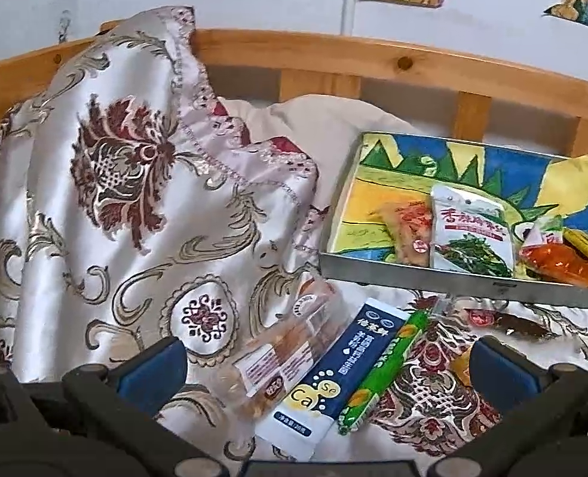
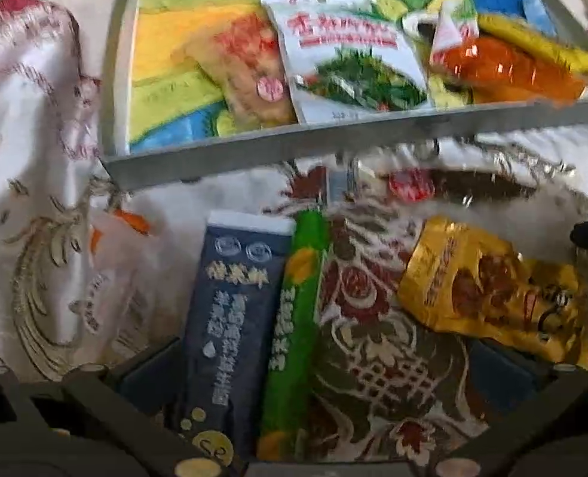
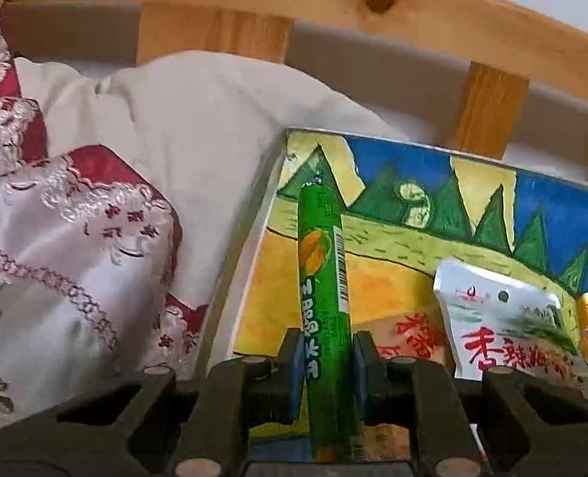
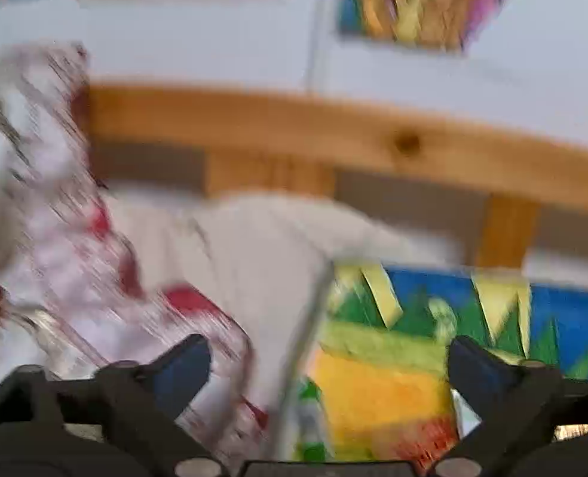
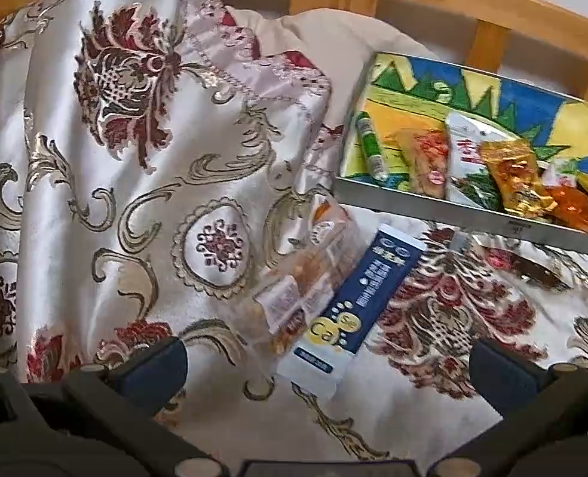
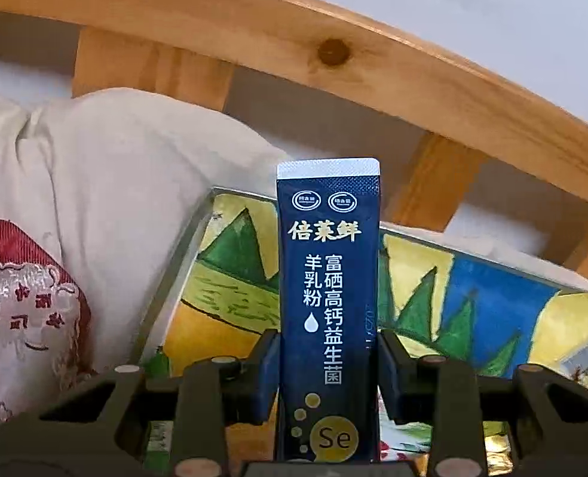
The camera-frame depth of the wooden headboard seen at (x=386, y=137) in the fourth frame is 357 mm.
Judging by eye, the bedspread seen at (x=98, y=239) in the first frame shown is 342 mm from the camera.
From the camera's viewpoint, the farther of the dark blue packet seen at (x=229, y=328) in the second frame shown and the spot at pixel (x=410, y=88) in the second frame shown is the spot at pixel (x=410, y=88) in the second frame shown.
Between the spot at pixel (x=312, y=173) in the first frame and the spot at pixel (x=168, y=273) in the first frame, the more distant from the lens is the spot at pixel (x=312, y=173) in the first frame.
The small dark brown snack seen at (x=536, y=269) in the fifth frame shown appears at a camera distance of 361 mm.
